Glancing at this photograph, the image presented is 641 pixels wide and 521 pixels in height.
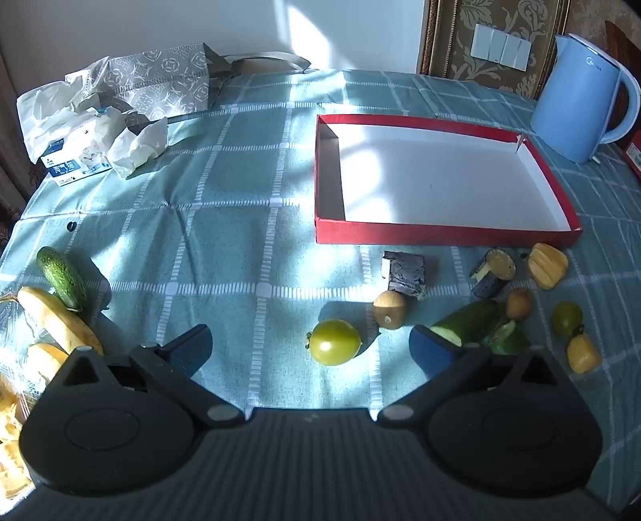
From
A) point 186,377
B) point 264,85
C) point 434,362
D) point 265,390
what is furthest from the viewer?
point 264,85

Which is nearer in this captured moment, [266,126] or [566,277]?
[566,277]

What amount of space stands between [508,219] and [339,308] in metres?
0.227

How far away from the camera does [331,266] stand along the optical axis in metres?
0.262

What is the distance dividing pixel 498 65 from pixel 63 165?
928 mm

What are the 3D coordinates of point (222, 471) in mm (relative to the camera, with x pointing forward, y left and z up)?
(42, 16, -39)

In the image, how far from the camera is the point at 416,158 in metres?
0.343

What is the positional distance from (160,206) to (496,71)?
786mm

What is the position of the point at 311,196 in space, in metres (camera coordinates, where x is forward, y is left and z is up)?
(0.312, -0.001, 0.062)

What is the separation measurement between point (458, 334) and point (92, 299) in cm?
33.7

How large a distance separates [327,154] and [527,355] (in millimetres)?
319

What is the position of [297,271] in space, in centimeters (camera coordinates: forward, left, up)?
(26.0, 1.2, -1.5)

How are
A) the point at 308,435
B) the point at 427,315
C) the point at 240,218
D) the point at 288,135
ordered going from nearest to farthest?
the point at 308,435
the point at 427,315
the point at 240,218
the point at 288,135

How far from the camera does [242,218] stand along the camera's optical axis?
295 mm

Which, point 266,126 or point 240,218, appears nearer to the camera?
point 240,218

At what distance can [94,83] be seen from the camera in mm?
343

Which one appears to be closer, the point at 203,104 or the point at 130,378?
the point at 130,378

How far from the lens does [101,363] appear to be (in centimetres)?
7.2

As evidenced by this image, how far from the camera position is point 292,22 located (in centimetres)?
55.3

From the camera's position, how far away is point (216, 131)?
396 mm

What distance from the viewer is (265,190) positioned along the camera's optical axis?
31.8 cm

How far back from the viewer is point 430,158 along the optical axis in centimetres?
34.3

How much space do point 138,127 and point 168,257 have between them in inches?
11.67
